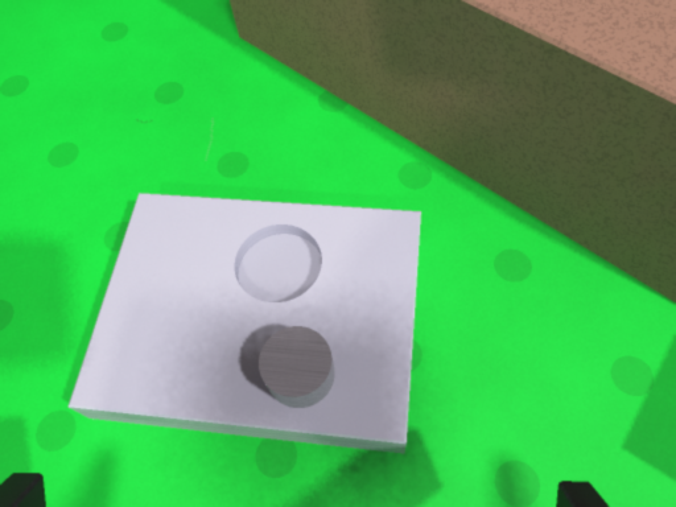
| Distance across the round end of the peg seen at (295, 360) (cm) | 1.6 |
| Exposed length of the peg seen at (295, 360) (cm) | 1.0 |
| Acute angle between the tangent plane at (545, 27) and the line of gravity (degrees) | 88 |
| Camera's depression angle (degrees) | 61 |
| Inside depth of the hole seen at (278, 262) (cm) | 0.5 |
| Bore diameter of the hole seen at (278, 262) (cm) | 2.3 |
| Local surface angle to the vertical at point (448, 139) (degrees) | 0 |
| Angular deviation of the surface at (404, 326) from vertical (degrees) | 89 |
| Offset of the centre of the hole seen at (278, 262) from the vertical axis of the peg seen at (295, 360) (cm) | 3.0 |
